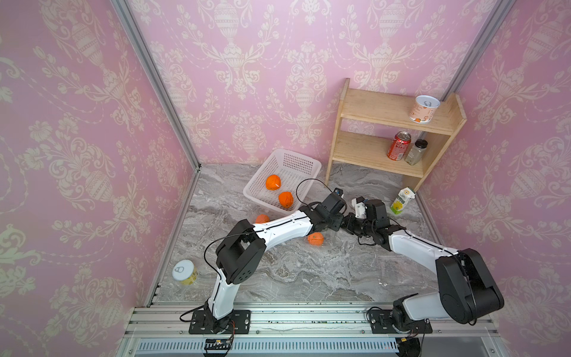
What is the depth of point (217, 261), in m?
0.539
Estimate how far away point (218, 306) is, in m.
0.604
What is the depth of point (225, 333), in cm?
73.1
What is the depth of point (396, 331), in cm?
73.1
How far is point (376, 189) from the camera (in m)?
1.129
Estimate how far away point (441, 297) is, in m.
0.474
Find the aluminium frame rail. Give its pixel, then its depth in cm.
(279, 329), 74.5 cm
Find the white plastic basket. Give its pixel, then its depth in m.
(296, 171), 1.186 m
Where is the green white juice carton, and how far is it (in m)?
(397, 207), 0.989 m
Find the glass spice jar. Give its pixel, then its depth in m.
(415, 155), 0.890 m
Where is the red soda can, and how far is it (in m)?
(397, 150), 0.898 m
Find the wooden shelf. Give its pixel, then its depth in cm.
(367, 150), 99.4 cm
